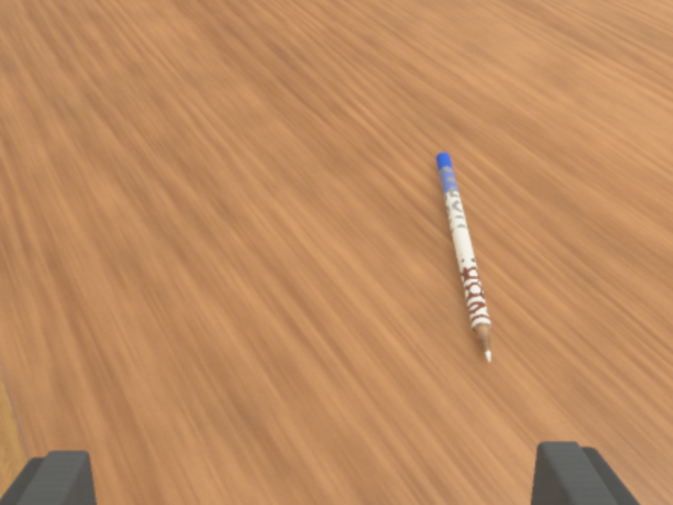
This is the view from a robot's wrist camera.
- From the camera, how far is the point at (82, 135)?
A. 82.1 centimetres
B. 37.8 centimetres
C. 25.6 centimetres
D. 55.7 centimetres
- B.
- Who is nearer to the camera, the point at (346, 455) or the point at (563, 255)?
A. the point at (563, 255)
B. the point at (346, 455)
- B.
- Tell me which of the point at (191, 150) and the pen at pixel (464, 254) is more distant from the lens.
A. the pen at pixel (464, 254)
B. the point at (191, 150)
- B.
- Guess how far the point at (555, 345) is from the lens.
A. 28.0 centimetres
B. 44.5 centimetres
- A.
